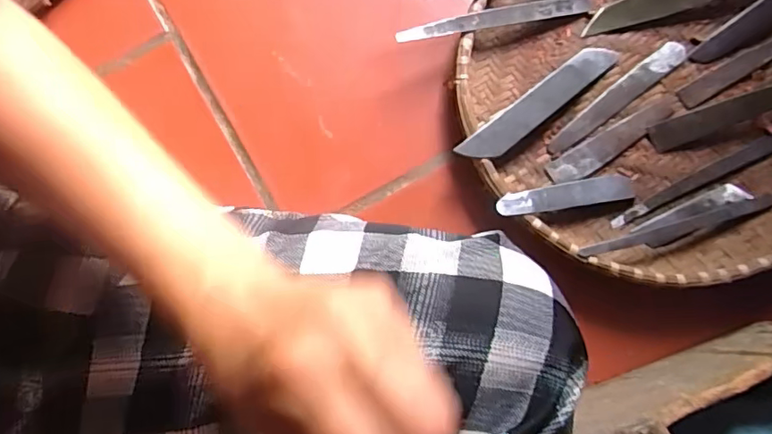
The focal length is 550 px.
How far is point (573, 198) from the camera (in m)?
0.456
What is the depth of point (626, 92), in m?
0.490
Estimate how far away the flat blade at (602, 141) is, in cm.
48.2
